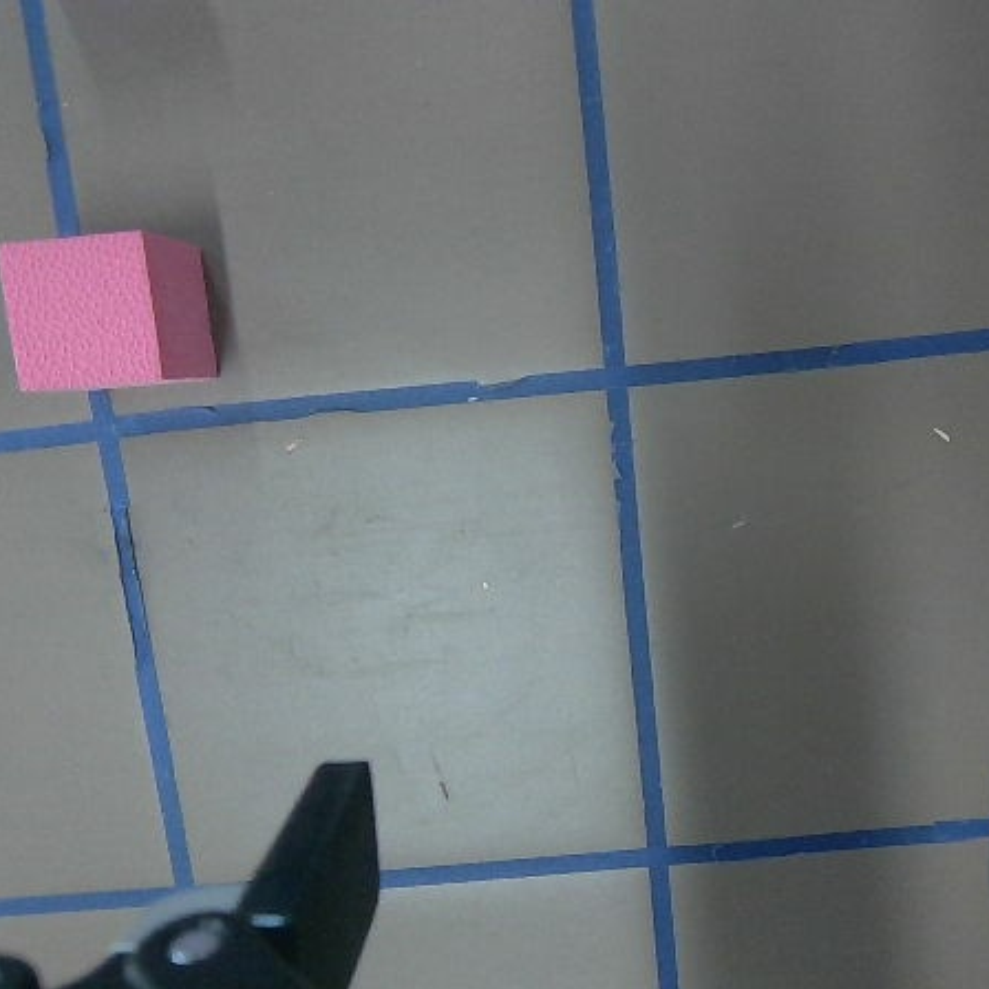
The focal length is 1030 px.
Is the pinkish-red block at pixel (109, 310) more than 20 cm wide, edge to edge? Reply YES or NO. NO
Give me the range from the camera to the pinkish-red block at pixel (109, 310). 0.412 m
